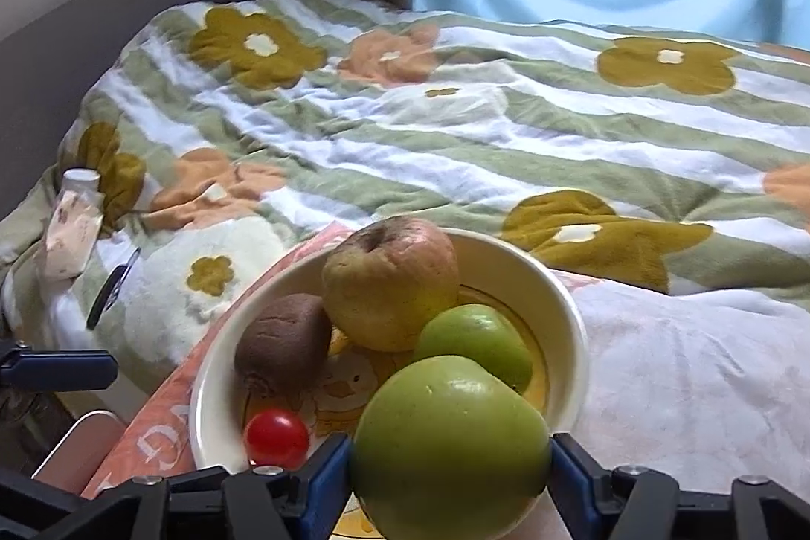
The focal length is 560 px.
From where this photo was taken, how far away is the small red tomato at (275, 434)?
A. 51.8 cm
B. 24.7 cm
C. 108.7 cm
B
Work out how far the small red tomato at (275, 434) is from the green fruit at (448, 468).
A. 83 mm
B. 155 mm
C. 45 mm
B
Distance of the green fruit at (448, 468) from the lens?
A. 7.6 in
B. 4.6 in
B
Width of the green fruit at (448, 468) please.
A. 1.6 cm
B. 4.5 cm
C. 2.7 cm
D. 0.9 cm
B
